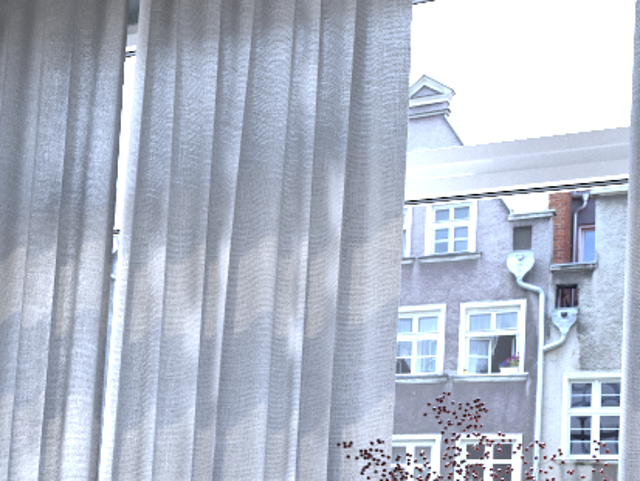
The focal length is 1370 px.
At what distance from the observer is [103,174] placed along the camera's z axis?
3140 mm

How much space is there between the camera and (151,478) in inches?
112

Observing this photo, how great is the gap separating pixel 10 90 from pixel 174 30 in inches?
17.9

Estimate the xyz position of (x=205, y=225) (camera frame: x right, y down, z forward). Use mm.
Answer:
(-244, -32, 2941)

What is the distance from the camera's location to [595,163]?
117 inches

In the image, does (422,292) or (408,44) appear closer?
(408,44)

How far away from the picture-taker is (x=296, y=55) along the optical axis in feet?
9.44

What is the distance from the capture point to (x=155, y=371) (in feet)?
9.53

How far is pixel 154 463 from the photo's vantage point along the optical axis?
110 inches

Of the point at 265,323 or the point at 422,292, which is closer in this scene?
the point at 265,323

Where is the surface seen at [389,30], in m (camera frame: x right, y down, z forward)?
(0.13, -0.41, 2.85)

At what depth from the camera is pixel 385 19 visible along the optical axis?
2851mm

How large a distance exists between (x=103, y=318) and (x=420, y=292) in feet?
2.32

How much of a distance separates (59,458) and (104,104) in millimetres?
823

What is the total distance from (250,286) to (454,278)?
0.50m

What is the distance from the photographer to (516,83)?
10.3ft

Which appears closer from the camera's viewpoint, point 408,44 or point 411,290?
point 408,44

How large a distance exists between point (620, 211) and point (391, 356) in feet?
2.00

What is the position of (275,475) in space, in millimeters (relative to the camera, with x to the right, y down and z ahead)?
(-85, 455, 2655)

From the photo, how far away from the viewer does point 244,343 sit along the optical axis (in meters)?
2.79

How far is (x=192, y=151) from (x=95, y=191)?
307 mm
